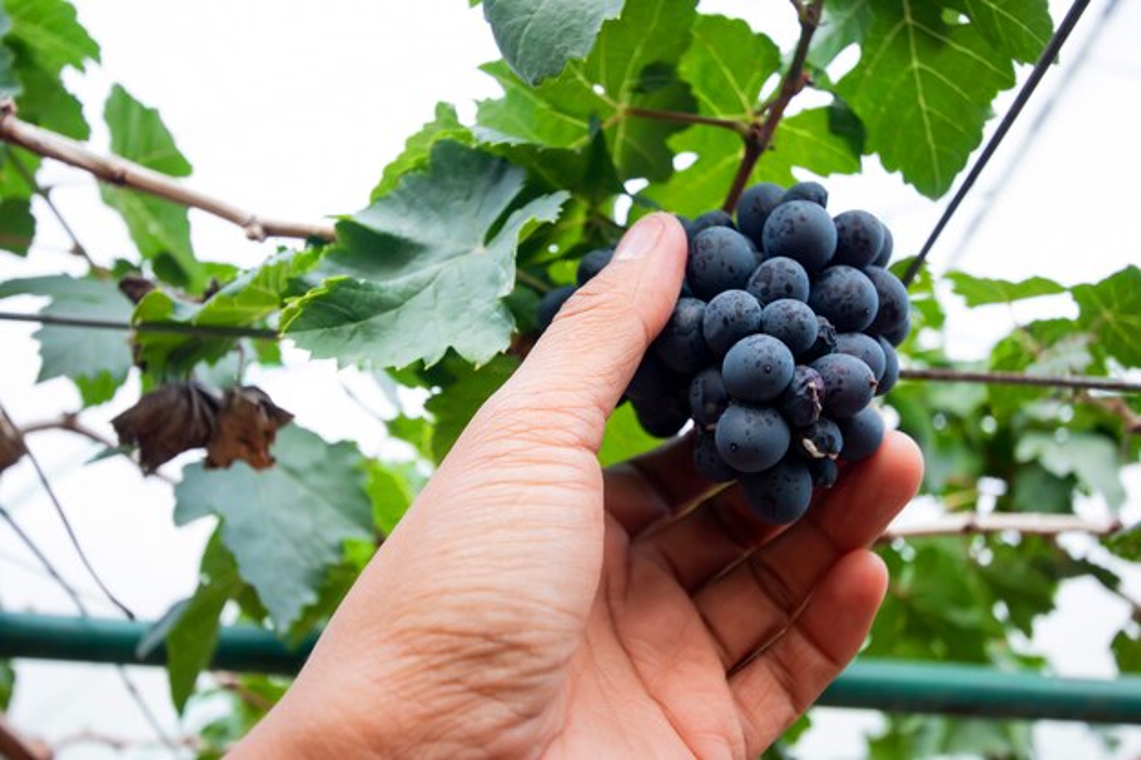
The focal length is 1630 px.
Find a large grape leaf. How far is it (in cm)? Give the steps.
Location: (425, 267)
Opposite edges: (316, 354), (524, 179)
Span in pixels = sqrt((524 - 316)**2 + (354 - 179)**2) = 272 px
Physical span ~ 8.4 cm
Depth = focal length * physical span / span in pixels = 1630 * 8.4 / 272 = 50.3 cm
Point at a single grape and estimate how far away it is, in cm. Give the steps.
Location: (751, 438)
Opposite edges: (715, 436), (790, 440)
Span in pixels = sqrt((790 - 715)**2 + (440 - 436)**2) = 75 px
Physical span ~ 2.1 cm
Depth = focal length * physical span / span in pixels = 1630 * 2.1 / 75 = 45.6 cm
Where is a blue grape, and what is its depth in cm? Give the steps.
Location: (684, 338)
Opposite edges: (680, 370), (689, 299)
Span in pixels = sqrt((689 - 680)**2 + (370 - 299)**2) = 72 px
Physical span ~ 2.1 cm
Depth = focal length * physical span / span in pixels = 1630 * 2.1 / 72 = 47.5 cm
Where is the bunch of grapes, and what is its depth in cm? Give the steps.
Location: (773, 343)
Opposite edges: (751, 507), (806, 183)
Span in pixels = sqrt((806 - 751)**2 + (507 - 183)**2) = 329 px
Physical span ~ 9.5 cm
Depth = focal length * physical span / span in pixels = 1630 * 9.5 / 329 = 47.1 cm
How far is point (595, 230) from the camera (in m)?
0.552
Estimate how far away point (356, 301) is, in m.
0.486
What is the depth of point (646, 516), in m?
0.587
